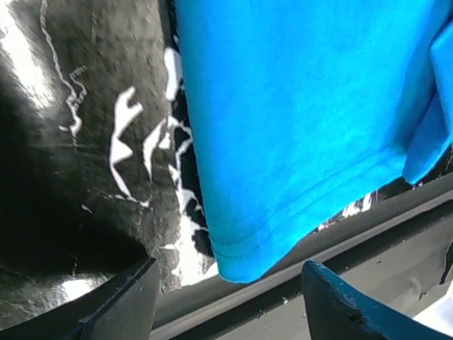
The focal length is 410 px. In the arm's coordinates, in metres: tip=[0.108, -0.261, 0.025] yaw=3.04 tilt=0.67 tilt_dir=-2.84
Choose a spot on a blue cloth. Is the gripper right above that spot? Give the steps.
Blue cloth: at (332, 79)
Going straight down, the gripper lands at: (209, 256)
Error right in the picture ≈ 0.056 m
Error up in the picture ≈ 0.059 m
Picture right, in the arm's axes = (cos(yaw), sin(yaw)) = (cos(3.04), sin(3.04)) = (-0.995, 0.101)
Picture up, in the arm's axes = (-sin(yaw), cos(yaw)) = (-0.101, -0.995)
Move = error right × picture right + error up × picture up = 0.056 × (-0.995, 0.101) + 0.059 × (-0.101, -0.995) = (-0.062, -0.053) m
New position = tip + move = (0.108, -0.261) + (-0.062, -0.053) = (0.046, -0.314) m
Distance to move = √((-0.062)² + (-0.053)²) = 0.082 m
Lined up (within 0.02 m)? 0.082 ≥ 0.02, so no
